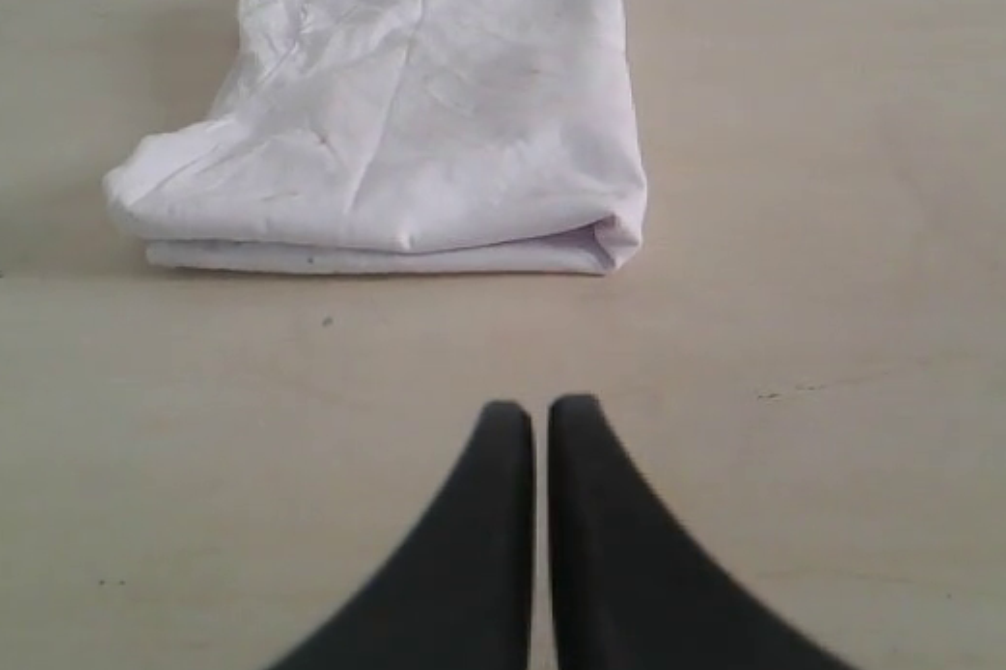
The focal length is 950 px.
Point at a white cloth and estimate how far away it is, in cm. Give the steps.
Location: (423, 107)
Edges: (144, 141), (628, 85)
Size in the image = sqrt((628 - 144)^2 + (141 - 85)^2) = 487 px
Real size: about 22.6 cm
Distance = focal length * real size / size in the image = 950 * 22.6 / 487 = 44.1 cm
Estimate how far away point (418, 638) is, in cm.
6.8
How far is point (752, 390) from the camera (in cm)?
34.3
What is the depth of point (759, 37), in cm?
55.0
